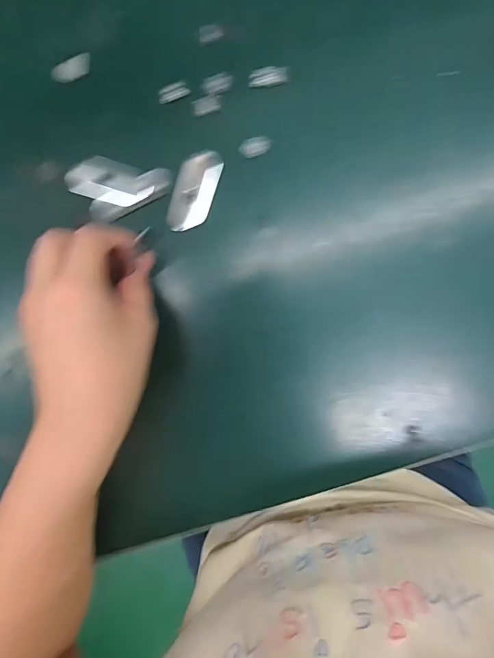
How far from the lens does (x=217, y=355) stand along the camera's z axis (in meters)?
0.52

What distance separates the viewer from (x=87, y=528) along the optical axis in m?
0.26

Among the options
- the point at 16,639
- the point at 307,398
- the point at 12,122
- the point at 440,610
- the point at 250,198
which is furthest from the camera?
the point at 307,398

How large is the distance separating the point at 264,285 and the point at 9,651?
40.2 centimetres

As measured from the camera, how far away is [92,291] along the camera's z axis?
0.697ft

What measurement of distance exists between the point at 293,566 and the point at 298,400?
296 mm

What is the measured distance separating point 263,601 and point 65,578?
0.416 feet

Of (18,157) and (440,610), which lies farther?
(18,157)

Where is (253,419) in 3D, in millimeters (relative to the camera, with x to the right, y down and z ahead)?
(9, 122, 531)

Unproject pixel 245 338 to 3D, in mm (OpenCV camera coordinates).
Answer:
(-2, 12, 525)

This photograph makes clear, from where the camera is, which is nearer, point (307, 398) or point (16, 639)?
point (16, 639)

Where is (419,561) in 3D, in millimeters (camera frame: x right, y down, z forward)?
(103, 139, 235)

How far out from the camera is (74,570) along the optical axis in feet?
0.84

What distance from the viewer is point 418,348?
19.22 inches

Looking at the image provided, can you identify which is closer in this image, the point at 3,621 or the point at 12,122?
the point at 3,621

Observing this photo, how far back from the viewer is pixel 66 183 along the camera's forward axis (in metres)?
0.27

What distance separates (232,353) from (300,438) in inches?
5.80

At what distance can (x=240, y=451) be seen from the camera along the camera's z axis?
20.64 inches

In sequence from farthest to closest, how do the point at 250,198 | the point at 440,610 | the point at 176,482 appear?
the point at 176,482 > the point at 250,198 > the point at 440,610

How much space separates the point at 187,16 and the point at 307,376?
0.41 m

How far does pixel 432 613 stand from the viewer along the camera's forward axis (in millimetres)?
209

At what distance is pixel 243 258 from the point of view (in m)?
0.49

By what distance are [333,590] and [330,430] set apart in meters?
0.31
